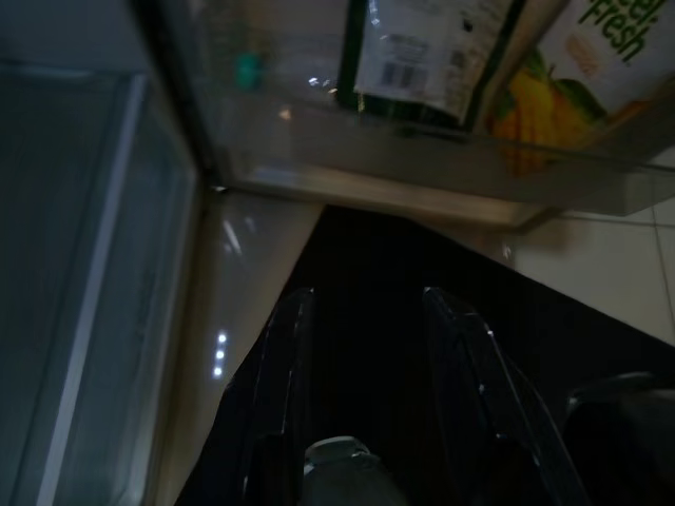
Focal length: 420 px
(1) Along the viewing direction, how far away is the dark green pack?
Solution: approx. 303 millimetres
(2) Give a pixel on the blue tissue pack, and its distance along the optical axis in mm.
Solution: blue tissue pack not found
(3) What distance separates the spot at pixel (20, 376) from the camera?
Solution: approx. 358 millimetres
